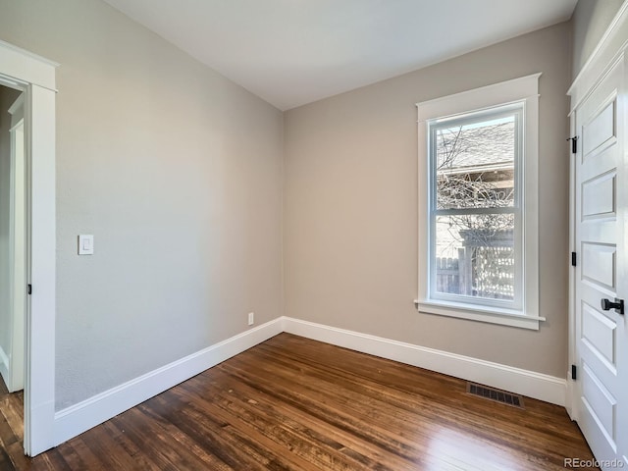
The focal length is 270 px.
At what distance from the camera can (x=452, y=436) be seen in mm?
1678

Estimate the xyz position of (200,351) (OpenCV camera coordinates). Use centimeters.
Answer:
(-105, 108, 246)

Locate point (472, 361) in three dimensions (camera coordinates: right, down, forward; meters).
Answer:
(1.37, 1.09, 2.29)

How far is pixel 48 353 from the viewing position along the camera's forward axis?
1.57 meters

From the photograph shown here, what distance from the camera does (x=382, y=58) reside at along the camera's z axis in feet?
7.80

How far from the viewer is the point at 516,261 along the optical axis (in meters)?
2.18

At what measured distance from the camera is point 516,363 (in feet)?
6.99

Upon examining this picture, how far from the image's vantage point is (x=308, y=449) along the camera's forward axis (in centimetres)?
156

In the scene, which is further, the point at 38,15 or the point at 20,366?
the point at 20,366

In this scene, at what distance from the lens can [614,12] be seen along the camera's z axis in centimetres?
130

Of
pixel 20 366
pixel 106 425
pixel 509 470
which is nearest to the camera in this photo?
pixel 509 470

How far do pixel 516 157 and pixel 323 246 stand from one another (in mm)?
1993

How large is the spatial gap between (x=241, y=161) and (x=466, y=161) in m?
2.22

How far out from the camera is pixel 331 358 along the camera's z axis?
2732 mm

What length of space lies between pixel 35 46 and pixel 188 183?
1.15m

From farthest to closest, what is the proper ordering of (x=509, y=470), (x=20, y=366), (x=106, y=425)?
(x=20, y=366), (x=106, y=425), (x=509, y=470)

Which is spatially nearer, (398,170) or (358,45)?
(358,45)

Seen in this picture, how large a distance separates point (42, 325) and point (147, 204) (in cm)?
97

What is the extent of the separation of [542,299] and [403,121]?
6.33ft

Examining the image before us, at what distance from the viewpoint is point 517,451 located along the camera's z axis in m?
1.55

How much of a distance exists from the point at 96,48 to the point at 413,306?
10.5 ft

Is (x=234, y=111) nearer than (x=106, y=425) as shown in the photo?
No

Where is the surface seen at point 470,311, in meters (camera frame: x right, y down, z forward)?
(1.36, 0.66, 2.31)
